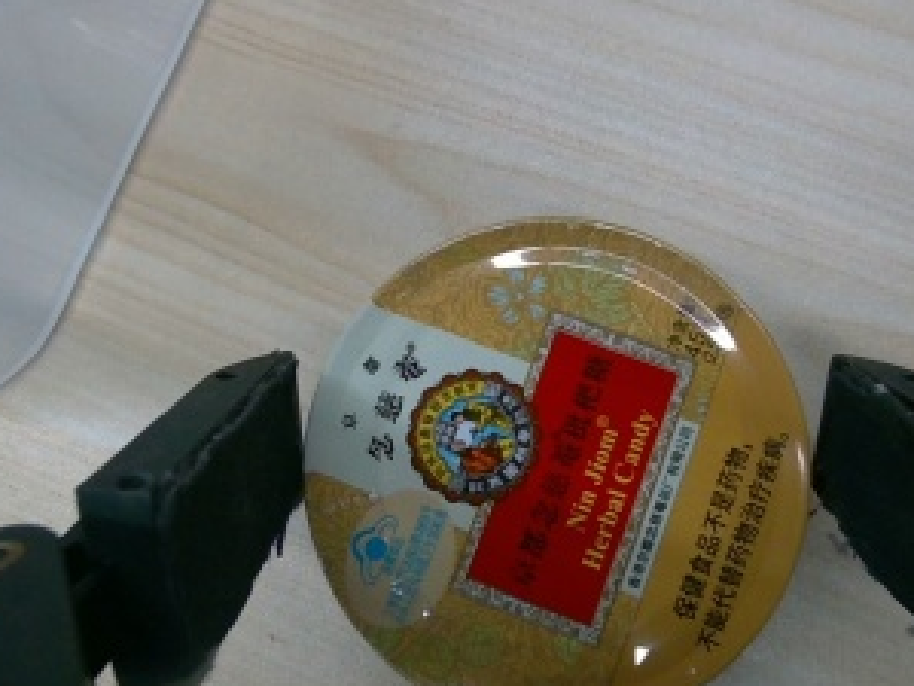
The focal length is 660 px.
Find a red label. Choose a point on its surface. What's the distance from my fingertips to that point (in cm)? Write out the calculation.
Where the fingertips would meet: pixel (554, 385), depth ≈ 11.2 cm
Red label: pixel (549, 544), depth ≈ 9.0 cm
Forward = object depth − fingertip depth = 9.0 − 11.2 = -2.2 cm
Right of the fingertips ≈ -0.2 cm
Down from the fingertips ≈ 2.0 cm
Straight-line distance = √(forward² + right² + down²) = √((-2.2)² + (-0.2)² + 2.0²) = 3.0 cm
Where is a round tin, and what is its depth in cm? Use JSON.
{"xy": [559, 431], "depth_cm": 9.1}
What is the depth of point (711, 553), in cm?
8.9
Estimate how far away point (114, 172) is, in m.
0.124
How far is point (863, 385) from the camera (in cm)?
8.3
